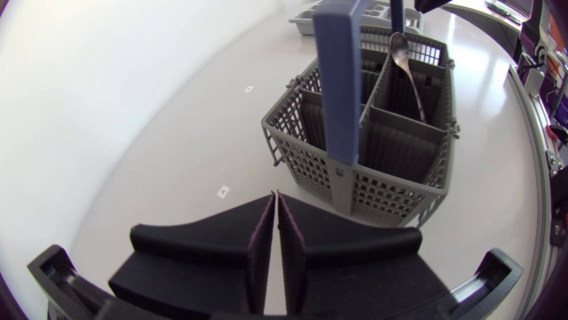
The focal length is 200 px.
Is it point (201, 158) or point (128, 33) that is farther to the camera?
point (128, 33)

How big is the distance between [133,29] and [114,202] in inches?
17.39

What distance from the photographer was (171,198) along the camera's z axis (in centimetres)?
30.0

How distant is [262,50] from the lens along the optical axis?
0.529 m

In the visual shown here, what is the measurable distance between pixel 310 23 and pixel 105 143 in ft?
2.082

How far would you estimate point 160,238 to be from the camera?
0.037 metres

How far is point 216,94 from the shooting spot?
17.67 inches

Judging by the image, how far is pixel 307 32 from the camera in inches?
19.44

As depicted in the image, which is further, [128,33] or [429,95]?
[128,33]

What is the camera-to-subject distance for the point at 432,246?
149mm

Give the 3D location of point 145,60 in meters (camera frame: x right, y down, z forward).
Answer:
(-0.360, -0.232, 0.435)

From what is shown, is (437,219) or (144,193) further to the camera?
(144,193)

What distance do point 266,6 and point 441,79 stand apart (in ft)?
2.687

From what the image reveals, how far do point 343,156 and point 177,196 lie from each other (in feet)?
0.922

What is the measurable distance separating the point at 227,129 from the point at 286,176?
15.5 centimetres

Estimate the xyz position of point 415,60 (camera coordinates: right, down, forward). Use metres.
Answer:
(0.159, -0.096, 0.173)

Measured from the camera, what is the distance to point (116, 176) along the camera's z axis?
0.398 m

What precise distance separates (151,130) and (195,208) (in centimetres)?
31.1

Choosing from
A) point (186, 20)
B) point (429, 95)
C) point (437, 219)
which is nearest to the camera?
point (437, 219)

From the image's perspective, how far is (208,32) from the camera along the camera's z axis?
57.1 centimetres

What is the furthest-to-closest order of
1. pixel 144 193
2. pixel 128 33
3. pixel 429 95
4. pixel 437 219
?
pixel 128 33
pixel 144 193
pixel 429 95
pixel 437 219

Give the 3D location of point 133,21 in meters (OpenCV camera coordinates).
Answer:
(-0.380, -0.329, 0.361)

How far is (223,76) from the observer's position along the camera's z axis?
494 mm
